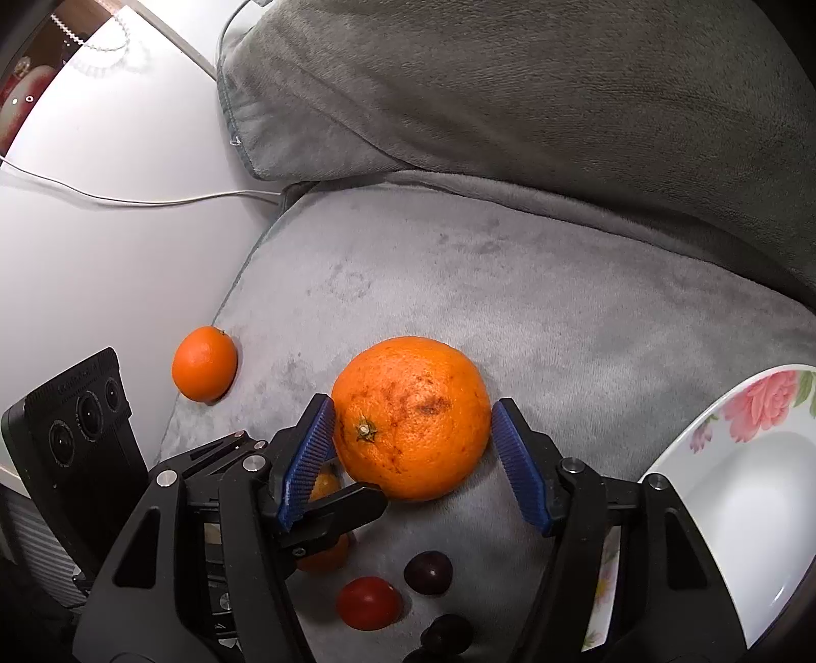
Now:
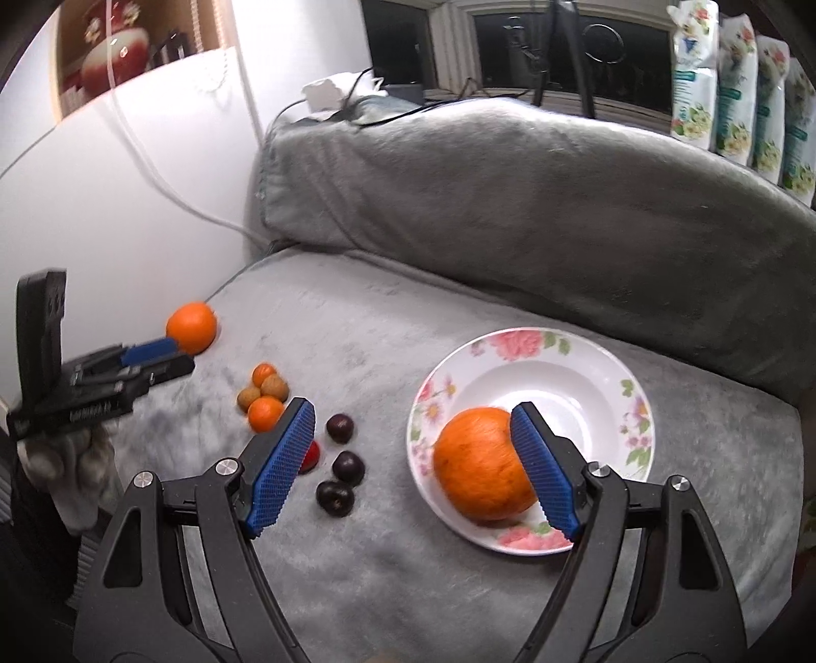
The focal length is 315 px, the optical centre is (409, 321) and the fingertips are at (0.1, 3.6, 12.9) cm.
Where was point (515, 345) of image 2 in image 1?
[759, 407]
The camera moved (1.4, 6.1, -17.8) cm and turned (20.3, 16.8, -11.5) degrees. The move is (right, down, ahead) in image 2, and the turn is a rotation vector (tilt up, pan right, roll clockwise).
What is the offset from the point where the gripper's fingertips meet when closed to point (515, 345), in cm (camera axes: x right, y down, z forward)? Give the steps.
In image 1: (759, 407)
Lens distortion: too large to triangulate
Depth by eye ≈ 25.2 cm
Right of the camera ≈ 8.8 cm
Down from the camera ≈ 1.9 cm
Offset = (right, down, depth) − fingertips = (8.8, 1.9, 25.2) − (0.1, 3.6, 12.9) = (8.7, -1.7, 12.3) cm
Would closing now pinch that exact spot? no
